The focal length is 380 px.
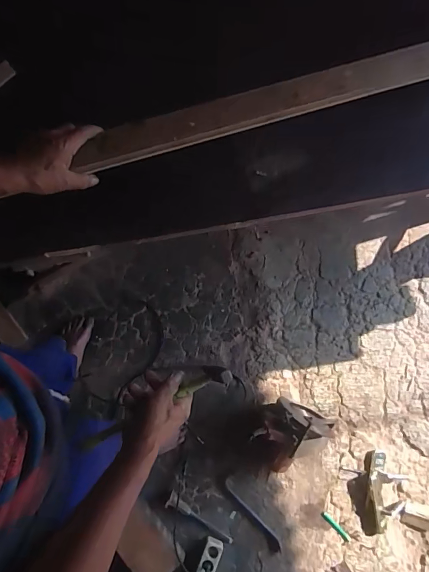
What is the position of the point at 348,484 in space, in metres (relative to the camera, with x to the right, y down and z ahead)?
(0.448, 0.664, 1.243)

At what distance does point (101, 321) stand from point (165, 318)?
0.231 metres

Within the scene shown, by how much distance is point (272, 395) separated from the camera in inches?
51.39

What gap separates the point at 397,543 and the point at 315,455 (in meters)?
0.371

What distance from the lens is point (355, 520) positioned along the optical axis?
1.214 m

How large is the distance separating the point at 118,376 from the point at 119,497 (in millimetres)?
885

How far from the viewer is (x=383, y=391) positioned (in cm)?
132.2

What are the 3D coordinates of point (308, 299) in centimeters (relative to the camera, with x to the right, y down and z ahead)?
(33.8, 5.2, 138.1)

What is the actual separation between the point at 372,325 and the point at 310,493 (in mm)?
615

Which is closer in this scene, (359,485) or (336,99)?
(336,99)

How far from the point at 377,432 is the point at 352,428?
0.290 feet

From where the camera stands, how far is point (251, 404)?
1.291 meters

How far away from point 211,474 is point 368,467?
524 mm

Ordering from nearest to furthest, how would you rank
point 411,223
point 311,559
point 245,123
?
1. point 245,123
2. point 311,559
3. point 411,223

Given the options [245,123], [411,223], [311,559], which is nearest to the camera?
[245,123]

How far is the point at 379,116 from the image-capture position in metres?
0.671

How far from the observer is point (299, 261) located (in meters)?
1.404

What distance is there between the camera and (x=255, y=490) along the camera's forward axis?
1232 millimetres

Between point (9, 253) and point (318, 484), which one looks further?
point (318, 484)

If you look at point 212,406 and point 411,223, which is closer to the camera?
point 212,406

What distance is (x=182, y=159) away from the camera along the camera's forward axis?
63.2 centimetres

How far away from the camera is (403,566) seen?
119.7 centimetres

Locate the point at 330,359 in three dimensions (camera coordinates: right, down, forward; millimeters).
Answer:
(409, 261, 1341)
